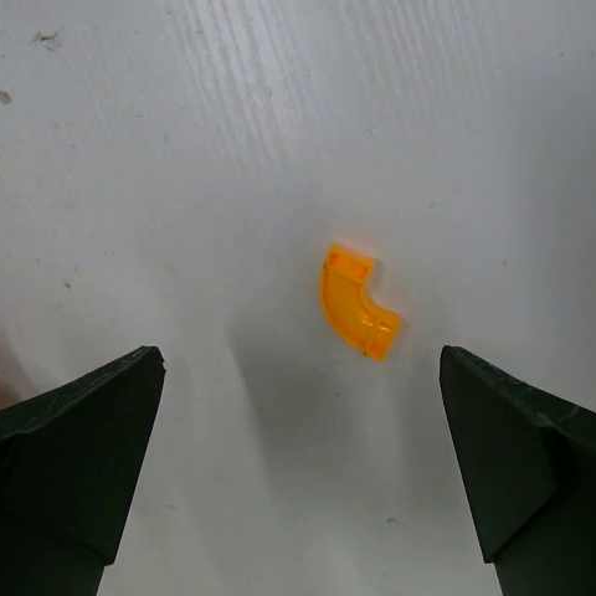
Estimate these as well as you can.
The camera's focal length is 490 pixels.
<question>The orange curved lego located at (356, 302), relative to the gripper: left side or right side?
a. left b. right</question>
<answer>b</answer>
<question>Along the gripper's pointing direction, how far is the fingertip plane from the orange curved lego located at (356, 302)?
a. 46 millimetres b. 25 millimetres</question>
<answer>b</answer>
